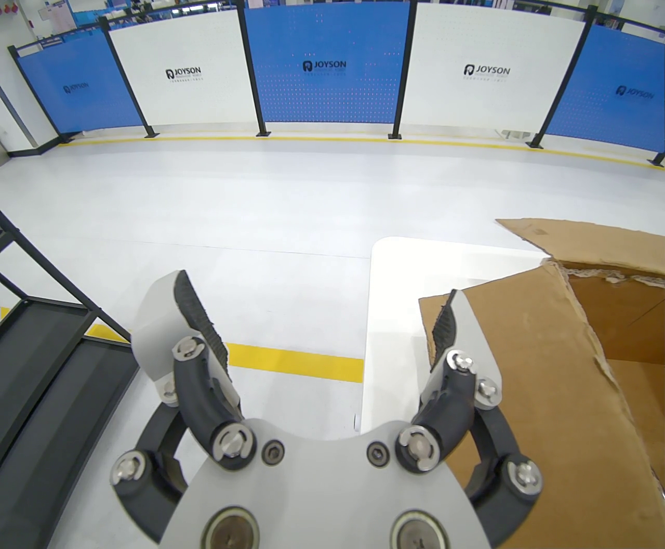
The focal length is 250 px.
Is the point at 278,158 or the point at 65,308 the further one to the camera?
the point at 278,158

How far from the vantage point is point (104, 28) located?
217.7cm

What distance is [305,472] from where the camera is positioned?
52 mm

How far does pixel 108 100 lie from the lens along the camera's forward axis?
270.0 cm

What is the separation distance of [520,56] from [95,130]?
4.801m

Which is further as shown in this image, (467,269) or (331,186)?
(331,186)

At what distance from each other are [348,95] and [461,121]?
117.7cm

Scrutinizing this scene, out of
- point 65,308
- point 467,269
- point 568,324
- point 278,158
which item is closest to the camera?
point 568,324

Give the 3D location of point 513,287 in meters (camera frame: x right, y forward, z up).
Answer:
(0.179, 0.227, -0.007)

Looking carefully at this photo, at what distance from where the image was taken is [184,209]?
180.6 cm

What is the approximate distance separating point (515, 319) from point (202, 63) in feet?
11.069

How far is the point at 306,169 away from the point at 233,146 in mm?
969

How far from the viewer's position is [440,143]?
2518mm

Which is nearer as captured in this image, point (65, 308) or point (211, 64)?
point (65, 308)

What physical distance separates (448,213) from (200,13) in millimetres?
2827

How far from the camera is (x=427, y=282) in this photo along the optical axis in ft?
1.330

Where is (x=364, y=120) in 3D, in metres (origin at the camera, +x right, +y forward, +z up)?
(0.437, 2.560, 1.678)

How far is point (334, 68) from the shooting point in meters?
2.270

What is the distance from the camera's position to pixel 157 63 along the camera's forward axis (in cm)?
239.1

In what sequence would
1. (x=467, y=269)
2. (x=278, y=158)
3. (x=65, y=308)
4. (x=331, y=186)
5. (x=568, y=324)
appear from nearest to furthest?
1. (x=568, y=324)
2. (x=467, y=269)
3. (x=65, y=308)
4. (x=331, y=186)
5. (x=278, y=158)

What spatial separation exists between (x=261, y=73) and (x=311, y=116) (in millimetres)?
626

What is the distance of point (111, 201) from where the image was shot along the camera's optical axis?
6.301 feet

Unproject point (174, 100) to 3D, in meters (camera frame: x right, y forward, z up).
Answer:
(-1.654, 2.643, 2.011)
